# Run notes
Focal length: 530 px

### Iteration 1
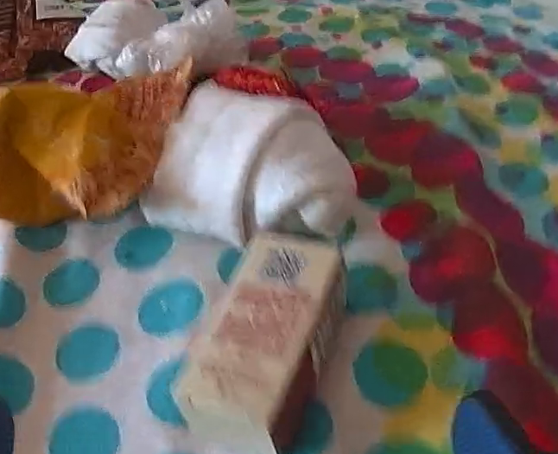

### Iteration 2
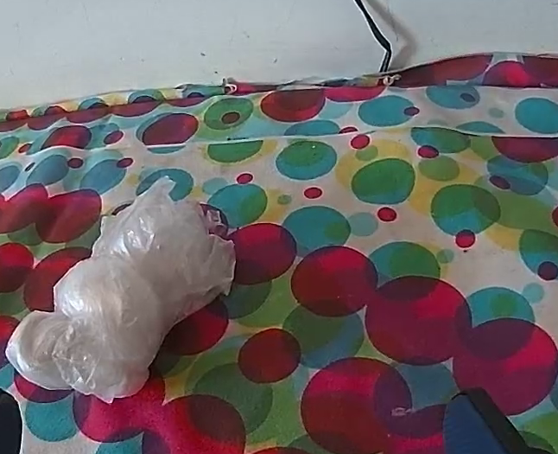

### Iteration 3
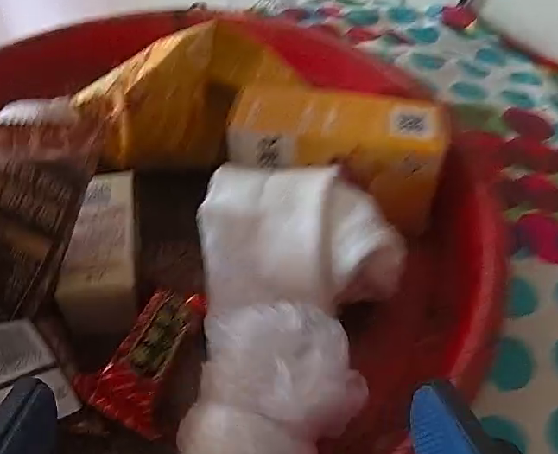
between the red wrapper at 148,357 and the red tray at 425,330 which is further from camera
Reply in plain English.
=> My answer is the red tray.
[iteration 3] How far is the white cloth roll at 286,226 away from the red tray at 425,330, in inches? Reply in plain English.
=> roughly 2.7 in
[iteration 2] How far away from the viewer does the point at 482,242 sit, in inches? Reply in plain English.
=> That's 6.5 in.
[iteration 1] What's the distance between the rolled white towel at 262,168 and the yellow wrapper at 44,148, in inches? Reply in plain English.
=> Straight line: 3.4 in.
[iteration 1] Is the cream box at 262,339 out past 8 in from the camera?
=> no
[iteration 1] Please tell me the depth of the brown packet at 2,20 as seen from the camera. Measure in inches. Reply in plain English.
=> Roughly 11.4 in.
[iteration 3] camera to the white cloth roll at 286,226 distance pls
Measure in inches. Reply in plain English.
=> Estimated at 7.0 in.
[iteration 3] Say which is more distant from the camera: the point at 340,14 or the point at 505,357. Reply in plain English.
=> The point at 340,14, by depth.
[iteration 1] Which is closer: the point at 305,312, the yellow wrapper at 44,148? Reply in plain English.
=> Looks like the point at 305,312.
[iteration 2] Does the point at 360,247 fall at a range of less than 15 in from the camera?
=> yes
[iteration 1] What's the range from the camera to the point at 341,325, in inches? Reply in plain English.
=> Approximately 6.8 in.
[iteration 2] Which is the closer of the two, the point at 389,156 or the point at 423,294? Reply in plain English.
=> Pretty sure it's the point at 423,294.
